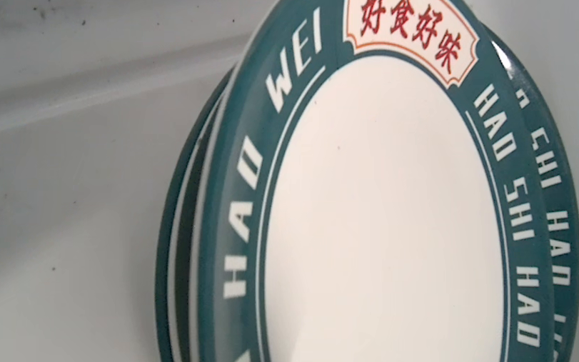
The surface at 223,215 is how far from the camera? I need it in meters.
0.089 meters, roughly.

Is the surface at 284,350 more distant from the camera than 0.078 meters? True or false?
true

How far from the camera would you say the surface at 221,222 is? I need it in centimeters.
8.9 centimeters or so.

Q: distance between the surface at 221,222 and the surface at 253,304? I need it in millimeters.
My estimate is 17 millimeters.

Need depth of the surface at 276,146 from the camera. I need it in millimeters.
The camera is 109 millimeters from the surface at 276,146.

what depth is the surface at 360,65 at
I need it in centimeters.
Around 13.6 centimeters.

